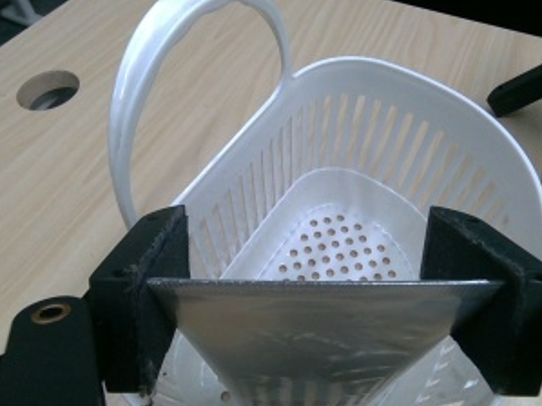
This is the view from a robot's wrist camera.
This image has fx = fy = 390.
**The metal sheet at (314, 334) or the surface at (361, 160), which one's closer?**
metal sheet at (314, 334)

**How far into the scene is the surface at (35, 214), counting from the camera? Answer in millimeters. A rough figure will do. Leave out the unit.**
251

**Please report how much more distance separates the camera from the surface at (343, 167) than from the surface at (515, 164). Answer in millimeters. A rough figure will do. Leave out the unit.**
79

**Please report the distance between the lens and the surface at (62, 66). Answer in millimeters. A rough figure will do. Leave out the unit.**
336

**Roughly how far is the surface at (62, 66) from the surface at (361, 160) in the actual scene? Answer in millimeters. A rough figure will do. Leave out the unit.**
274

**What is the distance between the camera and the surface at (416, 64)? Answer in millimeters. A rough figure will do. Leave out the unit.**
328

**Tell me how far into the scene the surface at (98, 216) sits, measured from the camera. Answer in millimeters. A rough figure will do. Leave out the unit.**
250

**Straight-line distance, the metal sheet at (314, 334) to the surface at (35, 214)? Answer in millimeters. A rough figure will do. Leave out the unit.**
240

